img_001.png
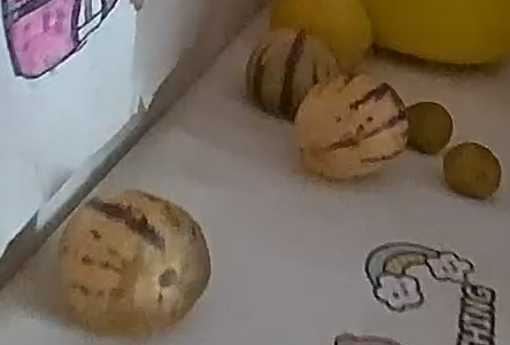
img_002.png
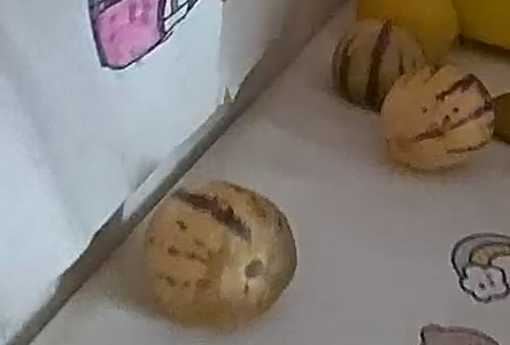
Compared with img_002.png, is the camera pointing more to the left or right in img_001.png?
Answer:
Right
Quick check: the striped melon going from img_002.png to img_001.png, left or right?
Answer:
Left
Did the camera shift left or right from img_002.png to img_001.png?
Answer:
Right
